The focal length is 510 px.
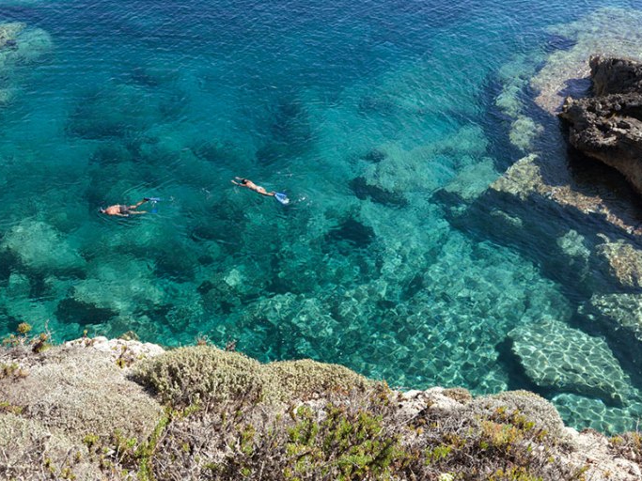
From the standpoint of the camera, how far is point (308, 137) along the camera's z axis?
30.3 metres

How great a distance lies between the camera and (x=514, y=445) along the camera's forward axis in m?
10.8

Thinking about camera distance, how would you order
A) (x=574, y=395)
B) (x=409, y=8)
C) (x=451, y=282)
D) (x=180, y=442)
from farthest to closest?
1. (x=409, y=8)
2. (x=451, y=282)
3. (x=574, y=395)
4. (x=180, y=442)

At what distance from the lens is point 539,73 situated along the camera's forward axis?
1450 inches

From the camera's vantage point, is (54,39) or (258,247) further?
(54,39)

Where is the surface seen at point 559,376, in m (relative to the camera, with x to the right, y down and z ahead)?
(8.70, 4.95, 18.74)

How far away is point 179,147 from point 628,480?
25.4 metres

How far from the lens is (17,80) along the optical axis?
1328 inches

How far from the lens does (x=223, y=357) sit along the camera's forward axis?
13.2 metres

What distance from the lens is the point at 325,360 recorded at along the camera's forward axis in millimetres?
19203

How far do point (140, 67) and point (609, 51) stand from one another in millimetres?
34894

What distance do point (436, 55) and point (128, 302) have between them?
2912 centimetres

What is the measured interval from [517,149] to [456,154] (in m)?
3.56

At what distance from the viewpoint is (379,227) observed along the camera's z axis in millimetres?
25149

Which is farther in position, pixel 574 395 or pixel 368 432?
pixel 574 395

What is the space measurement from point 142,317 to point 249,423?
1136 cm

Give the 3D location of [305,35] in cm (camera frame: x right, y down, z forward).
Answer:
(-117, -1595, 3997)

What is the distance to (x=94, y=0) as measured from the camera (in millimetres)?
43928

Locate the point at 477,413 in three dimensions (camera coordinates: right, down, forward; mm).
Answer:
(3855, 4285, 12708)

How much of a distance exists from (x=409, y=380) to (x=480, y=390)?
2.54 metres

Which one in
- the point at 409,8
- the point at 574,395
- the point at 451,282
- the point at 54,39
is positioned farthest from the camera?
the point at 409,8

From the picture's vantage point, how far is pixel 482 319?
20.8 metres

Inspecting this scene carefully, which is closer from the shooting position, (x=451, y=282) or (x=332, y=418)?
(x=332, y=418)
